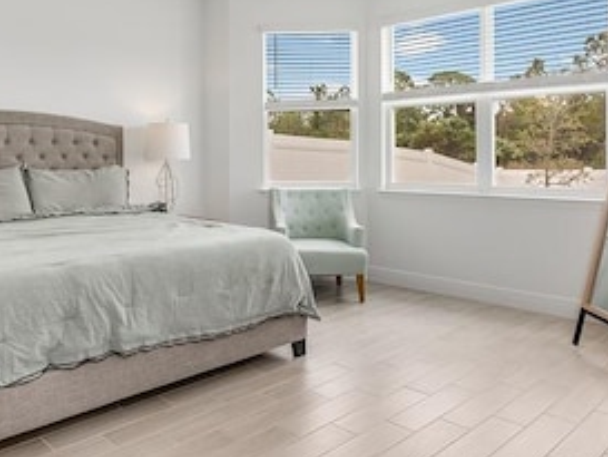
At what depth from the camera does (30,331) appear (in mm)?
2398

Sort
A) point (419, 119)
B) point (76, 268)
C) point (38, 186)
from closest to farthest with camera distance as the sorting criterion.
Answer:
1. point (76, 268)
2. point (38, 186)
3. point (419, 119)

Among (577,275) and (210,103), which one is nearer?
(577,275)

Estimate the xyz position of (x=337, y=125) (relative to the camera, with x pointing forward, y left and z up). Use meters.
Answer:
(5.70, -0.28, 0.95)

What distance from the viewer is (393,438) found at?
9.10 feet

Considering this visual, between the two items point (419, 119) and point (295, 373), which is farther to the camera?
point (419, 119)

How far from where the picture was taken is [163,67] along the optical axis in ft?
17.7

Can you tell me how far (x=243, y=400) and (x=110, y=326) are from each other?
0.77 meters

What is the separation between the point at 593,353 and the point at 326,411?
1.82 meters

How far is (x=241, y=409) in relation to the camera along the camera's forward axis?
2979 millimetres

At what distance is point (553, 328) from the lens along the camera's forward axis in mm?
4457

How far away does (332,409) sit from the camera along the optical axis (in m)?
3.04

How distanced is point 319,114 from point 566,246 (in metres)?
2.27

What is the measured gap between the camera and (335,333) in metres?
4.21

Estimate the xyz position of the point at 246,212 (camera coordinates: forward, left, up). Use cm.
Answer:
(569, 55, 16)

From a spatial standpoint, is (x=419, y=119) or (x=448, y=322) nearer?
(x=448, y=322)

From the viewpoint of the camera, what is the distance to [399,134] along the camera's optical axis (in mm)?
5575

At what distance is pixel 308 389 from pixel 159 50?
135 inches

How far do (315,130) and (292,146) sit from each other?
0.81 feet

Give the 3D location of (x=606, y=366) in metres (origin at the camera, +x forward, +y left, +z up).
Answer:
(3.72, -1.61, -0.72)

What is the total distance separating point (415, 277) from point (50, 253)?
3.44 meters

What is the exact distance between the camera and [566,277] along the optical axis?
15.5 feet

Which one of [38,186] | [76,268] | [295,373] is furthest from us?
[38,186]
